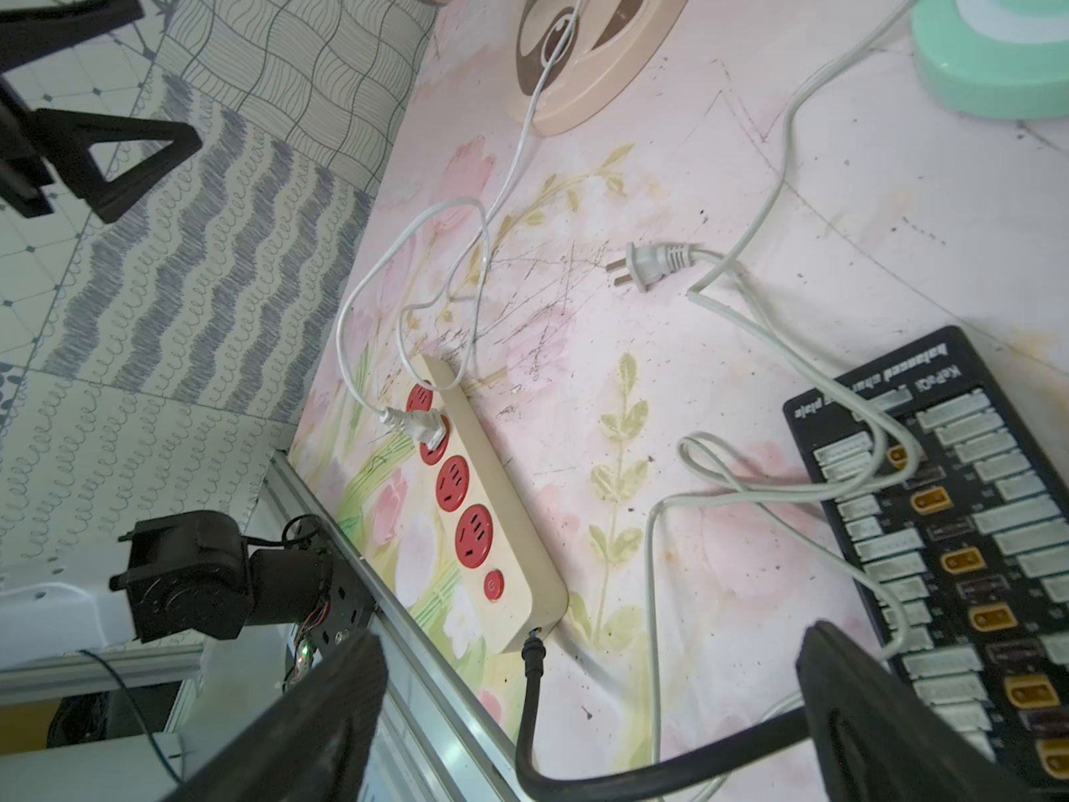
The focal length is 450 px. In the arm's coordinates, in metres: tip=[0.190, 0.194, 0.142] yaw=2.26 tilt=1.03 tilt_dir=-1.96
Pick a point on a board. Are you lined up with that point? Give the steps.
Board: at (1035, 555)
Where the gripper would land if it went straight down: (785, 622)
Gap right in the picture ≈ 0.083 m
Gap up in the picture ≈ 0.021 m
Picture right, in the arm's axes = (cos(yaw), sin(yaw)) = (cos(2.26), sin(2.26)) = (-0.636, 0.772)
Picture up, in the arm's axes = (-sin(yaw), cos(yaw)) = (-0.772, -0.636)
Move = gap right × picture right + gap up × picture up = 0.083 × (-0.636, 0.772) + 0.021 × (-0.772, -0.636) = (-0.069, 0.051) m
Target = tip + move = (0.190, 0.194) + (-0.069, 0.051) = (0.121, 0.245) m
Distance to move = √((-0.069)² + 0.051²) = 0.086 m
Lined up (within 0.02 m)? 0.086 ≥ 0.02, so no
